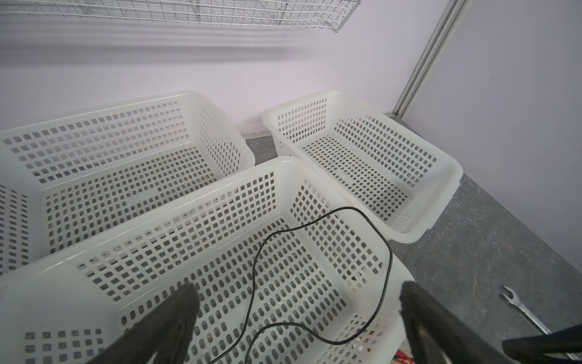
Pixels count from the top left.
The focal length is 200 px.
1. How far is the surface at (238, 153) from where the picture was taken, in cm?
Around 35.7 cm.
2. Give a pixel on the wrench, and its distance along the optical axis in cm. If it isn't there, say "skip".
(522, 310), 34.4 cm
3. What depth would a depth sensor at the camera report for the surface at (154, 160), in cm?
About 43.1 cm from the camera.
